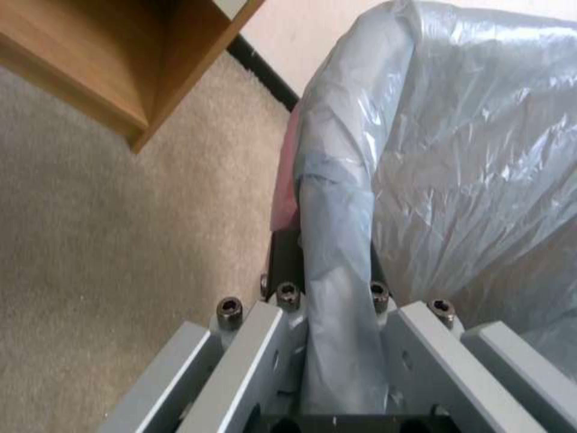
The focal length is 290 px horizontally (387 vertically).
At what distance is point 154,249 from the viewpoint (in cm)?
49.2

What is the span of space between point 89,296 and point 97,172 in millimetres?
142

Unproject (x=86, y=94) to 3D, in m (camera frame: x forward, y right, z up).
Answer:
(0.405, -0.285, 0.130)

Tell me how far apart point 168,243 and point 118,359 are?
0.158 meters

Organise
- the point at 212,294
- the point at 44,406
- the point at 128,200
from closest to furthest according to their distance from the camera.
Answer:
1. the point at 44,406
2. the point at 128,200
3. the point at 212,294

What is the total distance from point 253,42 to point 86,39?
425 millimetres

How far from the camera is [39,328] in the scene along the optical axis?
14.03 inches

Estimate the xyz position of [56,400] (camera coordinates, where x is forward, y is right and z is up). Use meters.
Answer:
(0.354, -0.285, -0.167)

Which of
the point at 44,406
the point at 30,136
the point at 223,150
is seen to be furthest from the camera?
the point at 223,150

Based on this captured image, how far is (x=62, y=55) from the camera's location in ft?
1.257

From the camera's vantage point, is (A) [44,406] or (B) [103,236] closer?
(A) [44,406]

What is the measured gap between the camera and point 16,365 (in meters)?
0.334

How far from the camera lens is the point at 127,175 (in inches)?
19.05

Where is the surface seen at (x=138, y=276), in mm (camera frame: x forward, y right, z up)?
(462, -240, -70)

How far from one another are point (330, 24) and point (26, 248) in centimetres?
68.7

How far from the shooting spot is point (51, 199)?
1.293 ft

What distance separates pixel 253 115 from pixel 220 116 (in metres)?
0.126

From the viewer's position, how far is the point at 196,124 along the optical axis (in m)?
0.626

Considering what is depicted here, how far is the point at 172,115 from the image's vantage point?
0.583 metres

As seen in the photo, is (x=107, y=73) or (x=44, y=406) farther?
(x=107, y=73)

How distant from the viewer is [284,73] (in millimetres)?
831

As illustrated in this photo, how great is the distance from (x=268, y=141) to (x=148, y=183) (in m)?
0.383

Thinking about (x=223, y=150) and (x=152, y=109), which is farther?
(x=223, y=150)
